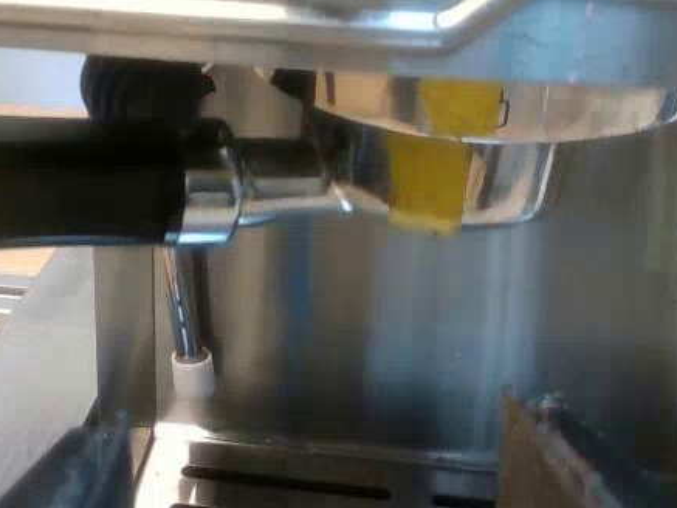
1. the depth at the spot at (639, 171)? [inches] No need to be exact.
It's roughly 10 in from the lens.
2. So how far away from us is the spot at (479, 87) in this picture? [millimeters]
It's roughly 149 mm from the lens.
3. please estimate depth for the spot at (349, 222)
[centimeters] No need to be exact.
I'd say 27 cm.
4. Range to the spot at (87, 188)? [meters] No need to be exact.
Around 0.19 m.
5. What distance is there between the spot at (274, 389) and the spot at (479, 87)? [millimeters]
Looks like 173 mm.
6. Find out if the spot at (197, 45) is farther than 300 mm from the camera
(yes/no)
No
